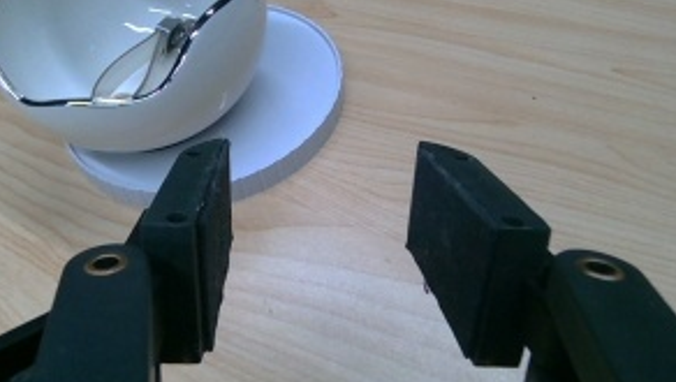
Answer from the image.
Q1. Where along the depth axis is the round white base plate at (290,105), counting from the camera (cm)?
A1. 27.5 cm.

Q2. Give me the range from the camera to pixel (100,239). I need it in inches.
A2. 9.4 in.

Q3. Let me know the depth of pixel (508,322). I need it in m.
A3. 0.084 m.

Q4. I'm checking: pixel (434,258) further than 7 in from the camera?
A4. Nope.

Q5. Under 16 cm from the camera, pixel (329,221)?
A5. Nope.

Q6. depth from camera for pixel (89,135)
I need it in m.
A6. 0.212 m.

